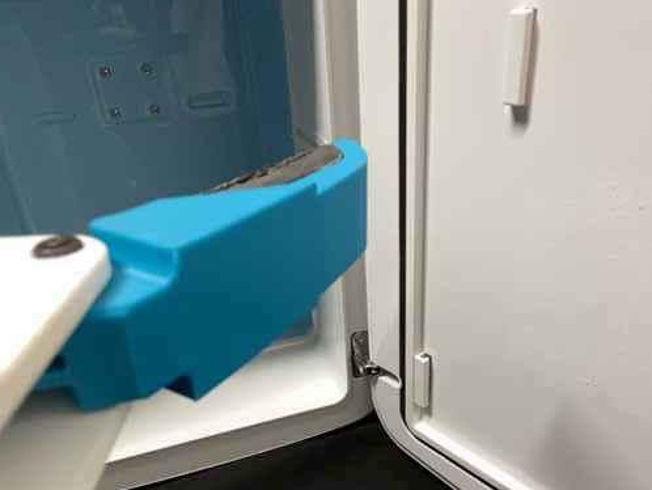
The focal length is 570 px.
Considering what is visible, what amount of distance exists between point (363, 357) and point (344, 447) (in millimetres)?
70

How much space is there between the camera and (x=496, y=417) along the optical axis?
28.7 cm

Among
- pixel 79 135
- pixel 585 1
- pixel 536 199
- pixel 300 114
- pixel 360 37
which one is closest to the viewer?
pixel 585 1

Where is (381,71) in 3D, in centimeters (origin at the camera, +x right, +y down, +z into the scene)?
(2.6, -8.0, 26.9)

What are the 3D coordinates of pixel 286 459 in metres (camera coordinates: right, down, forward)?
(-0.026, 0.140, 0.367)

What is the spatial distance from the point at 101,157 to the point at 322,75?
0.831 feet

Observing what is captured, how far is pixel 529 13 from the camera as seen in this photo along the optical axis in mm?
211

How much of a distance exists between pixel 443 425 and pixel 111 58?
35.8cm

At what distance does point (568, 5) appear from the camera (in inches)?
7.92

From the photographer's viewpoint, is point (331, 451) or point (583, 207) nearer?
point (583, 207)

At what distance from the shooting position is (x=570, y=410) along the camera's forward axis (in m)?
0.25

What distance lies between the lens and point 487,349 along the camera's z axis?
0.912 ft

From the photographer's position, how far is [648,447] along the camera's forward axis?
8.95 inches

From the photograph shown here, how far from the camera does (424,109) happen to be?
0.26 m

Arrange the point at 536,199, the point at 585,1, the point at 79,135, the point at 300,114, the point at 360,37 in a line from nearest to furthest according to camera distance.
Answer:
the point at 585,1
the point at 536,199
the point at 360,37
the point at 300,114
the point at 79,135

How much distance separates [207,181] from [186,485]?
0.846 feet

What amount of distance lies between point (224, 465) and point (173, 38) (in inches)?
12.64

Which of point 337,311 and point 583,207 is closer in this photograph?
point 583,207

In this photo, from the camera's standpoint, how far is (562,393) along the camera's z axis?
252mm

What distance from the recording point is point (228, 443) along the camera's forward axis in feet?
1.18

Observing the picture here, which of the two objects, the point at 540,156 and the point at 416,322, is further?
the point at 416,322

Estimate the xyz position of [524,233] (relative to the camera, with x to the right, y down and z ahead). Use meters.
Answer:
(0.084, -0.005, 0.242)

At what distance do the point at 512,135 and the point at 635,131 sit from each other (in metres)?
0.05
